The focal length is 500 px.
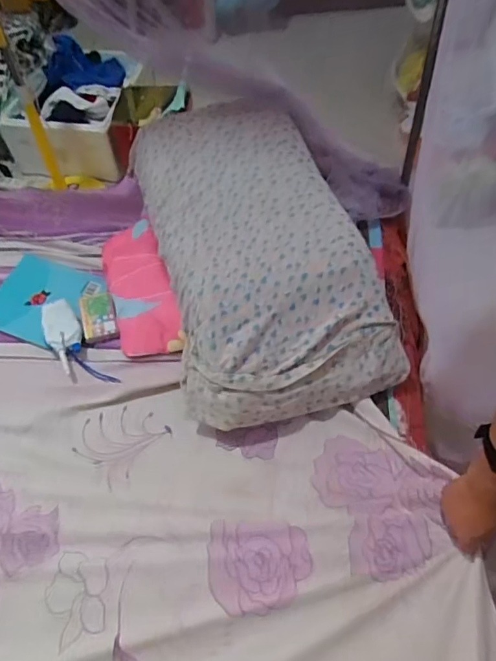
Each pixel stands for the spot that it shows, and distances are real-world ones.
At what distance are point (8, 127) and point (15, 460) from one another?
149.4 cm

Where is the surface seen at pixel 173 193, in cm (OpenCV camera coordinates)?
(-13.1, -24.1, 88.0)

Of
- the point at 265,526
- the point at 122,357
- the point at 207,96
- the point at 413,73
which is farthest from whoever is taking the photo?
the point at 413,73

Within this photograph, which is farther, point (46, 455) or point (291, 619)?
point (46, 455)

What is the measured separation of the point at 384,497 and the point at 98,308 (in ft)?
1.961

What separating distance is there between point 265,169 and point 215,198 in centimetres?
11.0

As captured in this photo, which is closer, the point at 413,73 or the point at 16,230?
the point at 16,230

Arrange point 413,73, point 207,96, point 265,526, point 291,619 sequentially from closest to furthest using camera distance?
point 291,619, point 265,526, point 207,96, point 413,73

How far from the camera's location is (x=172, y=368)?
0.883 metres

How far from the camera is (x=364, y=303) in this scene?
78.1 cm

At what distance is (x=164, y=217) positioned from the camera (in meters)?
0.870

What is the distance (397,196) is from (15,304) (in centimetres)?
80.5

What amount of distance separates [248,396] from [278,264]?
20.6cm

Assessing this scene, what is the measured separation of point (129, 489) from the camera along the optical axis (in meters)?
0.769

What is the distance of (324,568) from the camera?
67.3cm

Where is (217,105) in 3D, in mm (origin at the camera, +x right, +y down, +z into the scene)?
(-61, -456, 1021)

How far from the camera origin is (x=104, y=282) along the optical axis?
97.8cm

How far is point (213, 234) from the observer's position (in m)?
0.817

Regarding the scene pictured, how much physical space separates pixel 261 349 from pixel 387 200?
486 mm

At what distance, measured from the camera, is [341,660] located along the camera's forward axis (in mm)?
617

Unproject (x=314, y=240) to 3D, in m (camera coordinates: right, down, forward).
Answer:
(0.107, -0.145, 0.808)

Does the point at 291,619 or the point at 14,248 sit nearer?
the point at 291,619

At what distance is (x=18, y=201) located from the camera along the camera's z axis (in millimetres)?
1135
